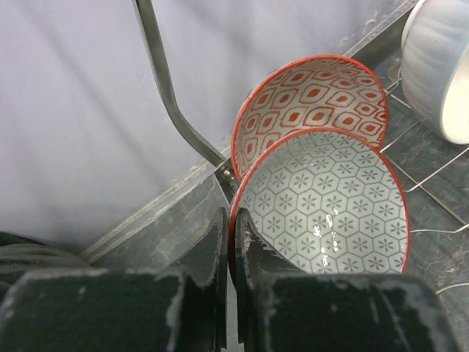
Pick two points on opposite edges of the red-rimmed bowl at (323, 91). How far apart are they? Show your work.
Physical size ≈ 10.6 cm
Edges: (234, 127), (384, 93)
Size in the image = sqrt((384 - 234)^2 + (127 - 93)^2) = 154 px
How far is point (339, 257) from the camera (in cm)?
17.1
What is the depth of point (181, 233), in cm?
35.4
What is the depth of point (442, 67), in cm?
14.4
